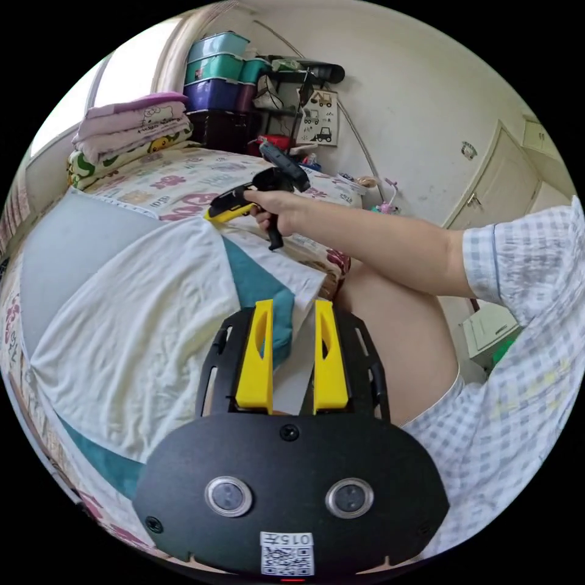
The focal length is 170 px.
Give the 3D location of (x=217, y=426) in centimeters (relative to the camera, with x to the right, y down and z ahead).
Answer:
(-2.6, 4.4, 4.5)

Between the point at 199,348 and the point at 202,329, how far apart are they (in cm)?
2.8

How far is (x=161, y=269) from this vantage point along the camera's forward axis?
25.0 centimetres

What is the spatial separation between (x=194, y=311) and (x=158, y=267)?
12.3cm

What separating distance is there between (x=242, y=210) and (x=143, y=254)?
21.8cm

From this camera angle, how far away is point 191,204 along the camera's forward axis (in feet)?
1.41

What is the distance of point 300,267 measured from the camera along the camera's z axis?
34.3 centimetres

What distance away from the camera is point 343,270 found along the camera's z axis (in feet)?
1.55

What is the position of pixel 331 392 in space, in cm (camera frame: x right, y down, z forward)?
(1.6, 4.0, 6.5)

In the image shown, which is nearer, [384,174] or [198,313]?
[198,313]

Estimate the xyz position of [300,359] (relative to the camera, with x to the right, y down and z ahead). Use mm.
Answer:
(9, 89, 235)

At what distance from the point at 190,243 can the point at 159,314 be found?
0.535ft

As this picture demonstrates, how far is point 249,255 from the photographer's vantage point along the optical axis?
33.6cm

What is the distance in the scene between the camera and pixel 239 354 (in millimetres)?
79

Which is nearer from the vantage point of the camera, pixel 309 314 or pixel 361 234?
pixel 361 234

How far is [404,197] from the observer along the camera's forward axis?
1.68m

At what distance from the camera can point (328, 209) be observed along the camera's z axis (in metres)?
0.24

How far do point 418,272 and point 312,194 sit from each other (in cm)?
64.5

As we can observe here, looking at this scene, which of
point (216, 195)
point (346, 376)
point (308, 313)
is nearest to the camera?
point (346, 376)

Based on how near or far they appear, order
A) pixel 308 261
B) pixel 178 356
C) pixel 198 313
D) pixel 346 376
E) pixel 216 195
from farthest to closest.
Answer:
pixel 216 195 > pixel 308 261 > pixel 198 313 > pixel 178 356 > pixel 346 376

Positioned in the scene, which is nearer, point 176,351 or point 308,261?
point 176,351

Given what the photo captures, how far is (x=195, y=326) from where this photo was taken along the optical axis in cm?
22.0
